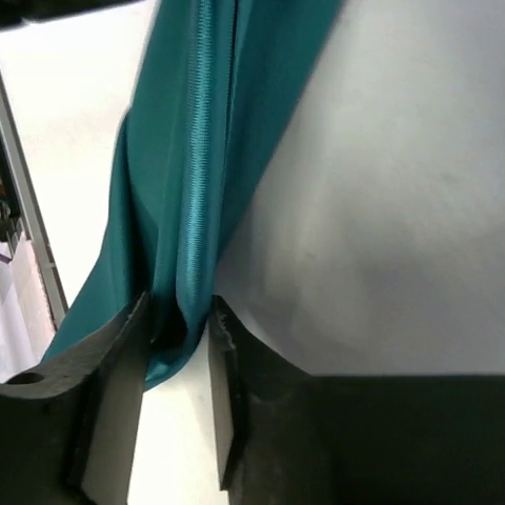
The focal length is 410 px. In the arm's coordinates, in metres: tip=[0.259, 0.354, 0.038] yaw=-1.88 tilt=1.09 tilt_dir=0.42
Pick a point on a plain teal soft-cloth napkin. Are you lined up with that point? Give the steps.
Plain teal soft-cloth napkin: pixel (228, 63)
Going straight down, the gripper lands at: (179, 304)
Error right in the image: about 0.031 m
Error up in the image: about 0.075 m
Image right, in the arm's axes = (cos(yaw), sin(yaw)) = (cos(-1.88), sin(-1.88)) = (-0.304, -0.953)
Image up, in the arm's axes = (-sin(yaw), cos(yaw)) = (0.953, -0.304)
Move = error right * image right + error up * image up = 0.031 * (-0.304, -0.953) + 0.075 * (0.953, -0.304) = (0.062, -0.052) m
Goal = tip + move = (0.259, 0.354) + (0.062, -0.052) = (0.321, 0.302) m
Length of the move = sqrt(0.062^2 + (-0.052)^2) = 0.081 m
Lined up (within 0.02 m)? 0.081 >= 0.02, so no
